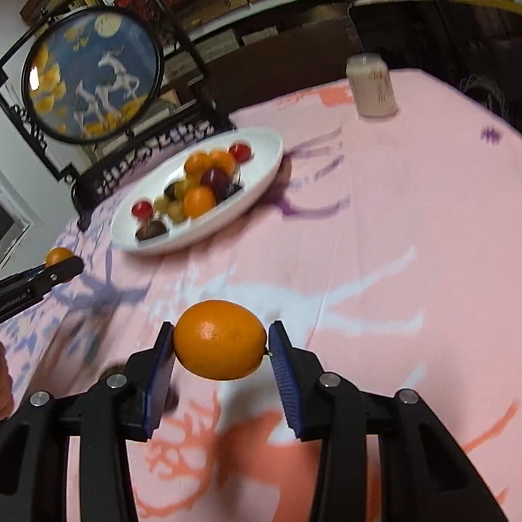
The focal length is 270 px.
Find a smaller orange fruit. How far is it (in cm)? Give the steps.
Location: (200, 199)
Edges: (183, 208), (212, 192)
Size in the image = sqrt((212 - 183)**2 + (208 - 192)**2) = 33 px
Actual size ~ 3.6 cm
Distance = focal length * actual size / size in the image = 270 * 3.6 / 33 = 29.5 cm
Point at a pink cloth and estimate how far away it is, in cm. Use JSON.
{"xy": [413, 247], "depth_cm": 16.3}
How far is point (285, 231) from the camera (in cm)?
24.2
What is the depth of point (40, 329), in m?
0.341
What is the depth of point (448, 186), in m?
0.175
